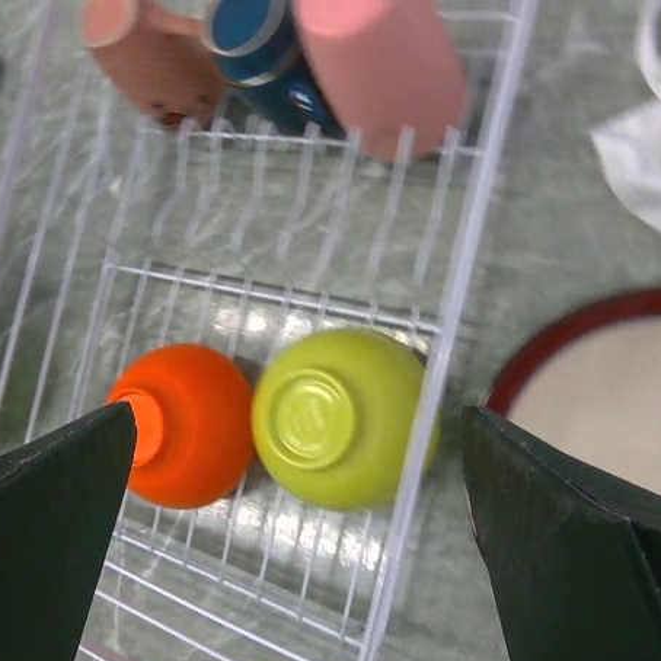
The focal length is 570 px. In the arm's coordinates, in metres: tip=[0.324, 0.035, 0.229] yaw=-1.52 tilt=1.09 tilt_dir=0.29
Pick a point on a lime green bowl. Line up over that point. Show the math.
Lime green bowl: pixel (337, 399)
Where the gripper would land: (421, 426)
Gap right in the picture ≈ -0.044 m
Gap up in the picture ≈ 0.014 m
Picture right, in the arm's axes = (cos(yaw), sin(yaw)) = (cos(-1.52), sin(-1.52)) = (0.051, -0.999)
Picture up, in the arm's axes = (-sin(yaw), cos(yaw)) = (0.999, 0.051)
Move = gap right * picture right + gap up * picture up = -0.044 * (0.051, -0.999) + 0.014 * (0.999, 0.051) = (0.012, 0.045) m
Target = tip + move = (0.324, 0.035) + (0.012, 0.045) = (0.336, 0.080) m
Length of the move = sqrt(0.012^2 + 0.045^2) = 0.047 m
Lined up before the move (within 0.02 m)? 0.047 >= 0.02, so no
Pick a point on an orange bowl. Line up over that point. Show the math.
Orange bowl: pixel (188, 393)
Where the gripper would land: (421, 426)
Gap right in the picture ≈ -0.148 m
Gap up in the picture ≈ 0.021 m
Picture right, in the arm's axes = (cos(yaw), sin(yaw)) = (cos(-1.52), sin(-1.52)) = (0.051, -0.999)
Picture up, in the arm's axes = (-sin(yaw), cos(yaw)) = (0.999, 0.051)
Move = gap right * picture right + gap up * picture up = -0.148 * (0.051, -0.999) + 0.021 * (0.999, 0.051) = (0.013, 0.149) m
Target = tip + move = (0.324, 0.035) + (0.013, 0.149) = (0.337, 0.184) m
Length of the move = sqrt(0.013^2 + 0.149^2) = 0.150 m
Lined up before the move (within 0.02 m)? 0.150 >= 0.02, so no
